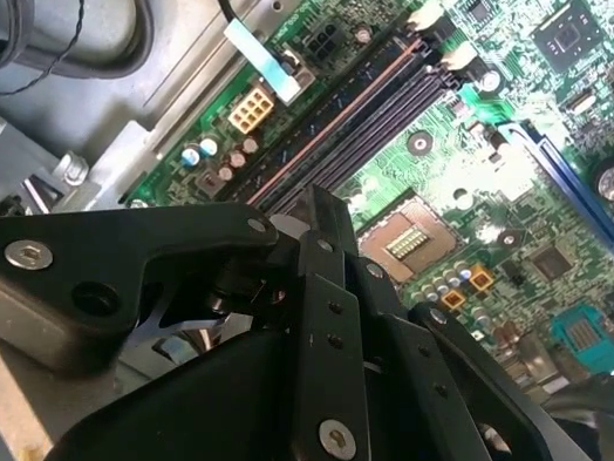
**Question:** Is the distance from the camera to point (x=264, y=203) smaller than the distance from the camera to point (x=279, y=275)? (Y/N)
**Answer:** N.

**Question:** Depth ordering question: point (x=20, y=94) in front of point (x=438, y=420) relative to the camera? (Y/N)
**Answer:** N.

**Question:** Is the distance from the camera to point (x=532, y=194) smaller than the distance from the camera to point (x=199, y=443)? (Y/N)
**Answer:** N.

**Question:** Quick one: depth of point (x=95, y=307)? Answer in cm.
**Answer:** 7.0 cm.

